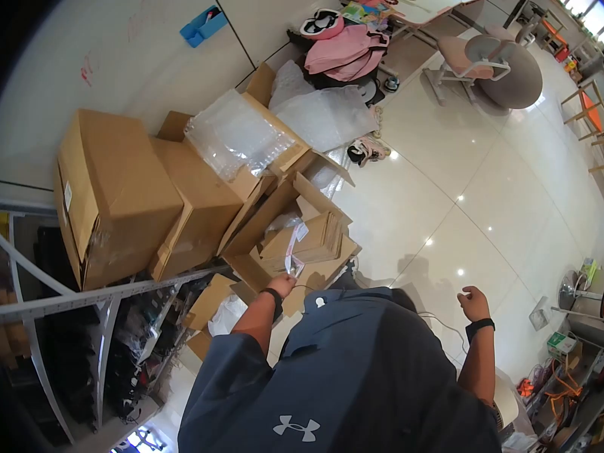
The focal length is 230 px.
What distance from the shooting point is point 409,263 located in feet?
4.149

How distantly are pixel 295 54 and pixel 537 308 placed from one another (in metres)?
2.333

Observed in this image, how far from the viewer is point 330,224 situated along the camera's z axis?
1041 mm

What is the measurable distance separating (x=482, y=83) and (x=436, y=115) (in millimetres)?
575

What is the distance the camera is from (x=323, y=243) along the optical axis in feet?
3.264

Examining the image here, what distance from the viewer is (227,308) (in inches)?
52.34

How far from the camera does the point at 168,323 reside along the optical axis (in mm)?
1290

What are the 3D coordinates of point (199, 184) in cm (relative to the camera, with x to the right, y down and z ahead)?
(-36.9, -14.9, 76.7)

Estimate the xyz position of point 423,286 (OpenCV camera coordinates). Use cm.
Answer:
(73.5, 36.6, 124.9)

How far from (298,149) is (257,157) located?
0.186m

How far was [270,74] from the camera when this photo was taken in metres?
1.053

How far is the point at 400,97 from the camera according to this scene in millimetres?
1286

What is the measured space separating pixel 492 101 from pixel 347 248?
161.1 centimetres

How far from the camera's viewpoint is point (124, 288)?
0.744 m

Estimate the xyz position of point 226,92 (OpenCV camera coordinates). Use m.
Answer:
(-0.352, -0.598, 0.885)

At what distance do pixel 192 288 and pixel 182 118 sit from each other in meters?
0.888

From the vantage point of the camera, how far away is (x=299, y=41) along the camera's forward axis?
3.211ft

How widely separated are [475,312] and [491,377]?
0.181 meters
